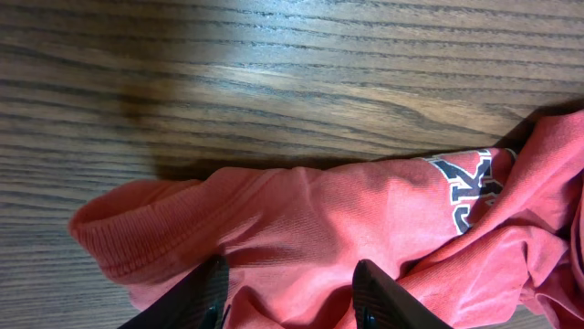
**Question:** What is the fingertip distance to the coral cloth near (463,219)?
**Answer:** The fingertips are 99 millimetres from the coral cloth near (463,219).

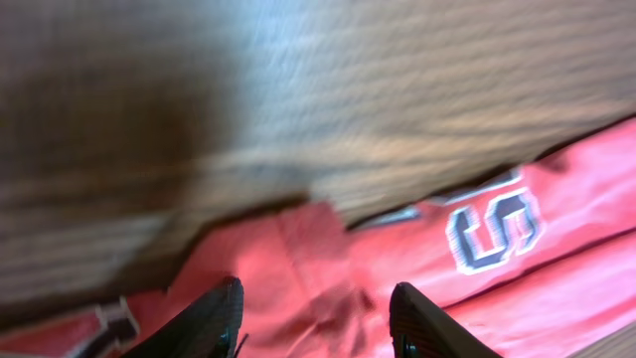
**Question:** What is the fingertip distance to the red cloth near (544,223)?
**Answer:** The fingertips are 139 millimetres from the red cloth near (544,223).

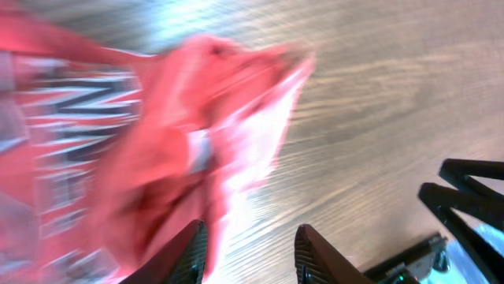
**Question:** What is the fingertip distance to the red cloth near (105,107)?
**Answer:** The fingertips are 111 millimetres from the red cloth near (105,107).

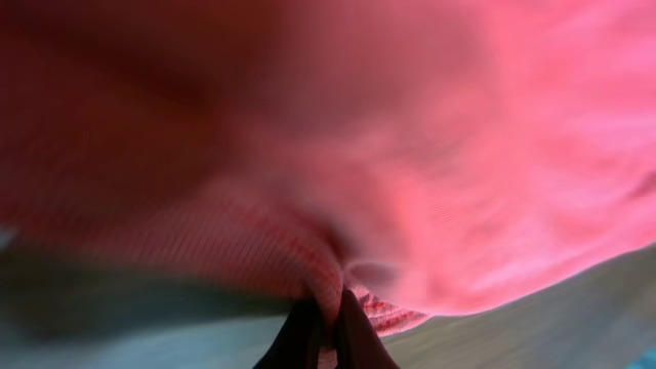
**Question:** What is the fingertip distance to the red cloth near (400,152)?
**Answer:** The fingertips are 47 millimetres from the red cloth near (400,152).

